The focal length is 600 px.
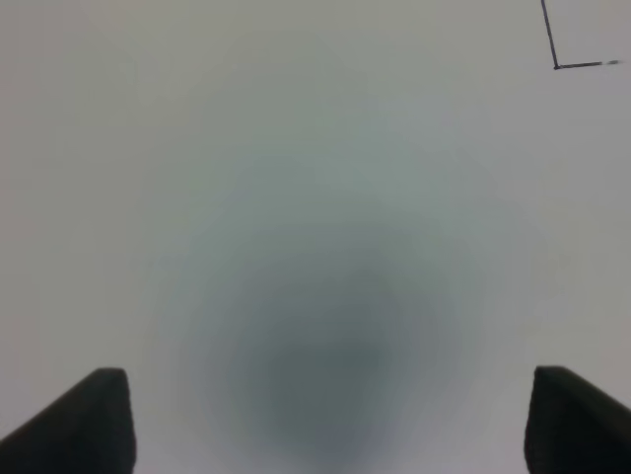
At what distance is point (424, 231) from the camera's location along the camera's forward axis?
418 mm

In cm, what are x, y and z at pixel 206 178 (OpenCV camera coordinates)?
(-7.9, -4.0, 43.9)

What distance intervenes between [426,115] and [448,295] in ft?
0.433

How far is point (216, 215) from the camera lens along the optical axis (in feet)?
1.417

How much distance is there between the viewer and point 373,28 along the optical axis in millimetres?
456

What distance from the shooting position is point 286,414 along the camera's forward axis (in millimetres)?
396

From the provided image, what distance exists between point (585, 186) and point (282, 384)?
0.248 m

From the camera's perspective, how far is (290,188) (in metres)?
0.433

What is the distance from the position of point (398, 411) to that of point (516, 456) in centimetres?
7.7

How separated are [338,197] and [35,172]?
22.5 cm

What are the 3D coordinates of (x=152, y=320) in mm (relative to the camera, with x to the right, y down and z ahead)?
(-112, 60, 417)

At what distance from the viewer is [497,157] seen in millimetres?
427

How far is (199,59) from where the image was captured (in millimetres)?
461

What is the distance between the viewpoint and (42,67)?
468 millimetres

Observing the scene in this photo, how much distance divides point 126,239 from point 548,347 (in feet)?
0.979

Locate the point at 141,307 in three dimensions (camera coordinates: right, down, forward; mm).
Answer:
(-120, 52, 420)

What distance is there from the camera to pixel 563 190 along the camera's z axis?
0.418 meters

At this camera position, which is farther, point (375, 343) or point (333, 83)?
point (333, 83)

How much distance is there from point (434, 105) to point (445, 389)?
0.658ft

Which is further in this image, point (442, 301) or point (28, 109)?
point (28, 109)

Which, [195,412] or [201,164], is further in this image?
[201,164]
